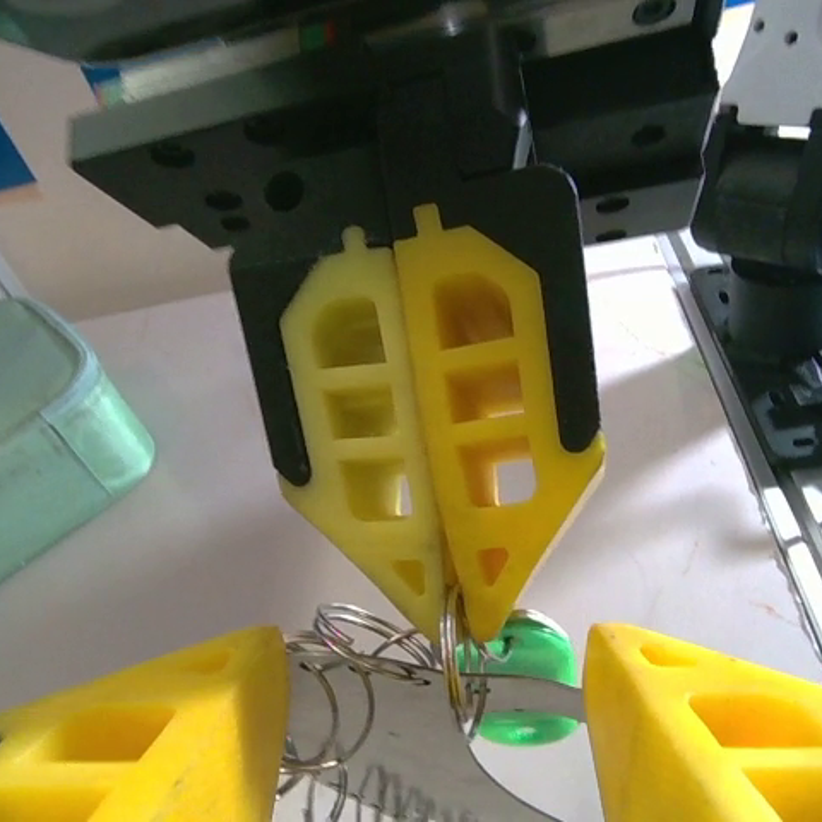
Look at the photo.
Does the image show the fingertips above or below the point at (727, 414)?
Below.
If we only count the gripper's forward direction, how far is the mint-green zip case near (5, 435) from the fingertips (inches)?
11.7 inches.
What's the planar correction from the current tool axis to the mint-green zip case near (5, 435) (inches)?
Left 10.4 inches; down 4.8 inches.
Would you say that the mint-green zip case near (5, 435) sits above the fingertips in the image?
Yes.
